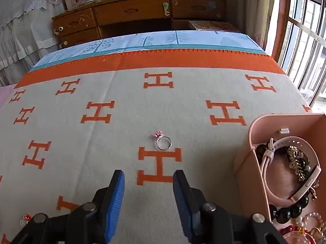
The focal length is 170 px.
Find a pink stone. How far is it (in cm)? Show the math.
Location: (163, 142)
Edge pixels: (157, 131), (166, 150)
Span in the image = sqrt((166 - 157)^2 + (150 - 131)^2) = 21 px
Actual span: about 2.4 cm
Depth = focal length * actual span / span in the image = 170 * 2.4 / 21 = 19.4 cm
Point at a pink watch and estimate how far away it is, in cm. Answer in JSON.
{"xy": [283, 169], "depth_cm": 13.6}
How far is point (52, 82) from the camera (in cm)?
32.1
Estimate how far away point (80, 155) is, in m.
0.190
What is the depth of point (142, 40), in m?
0.386
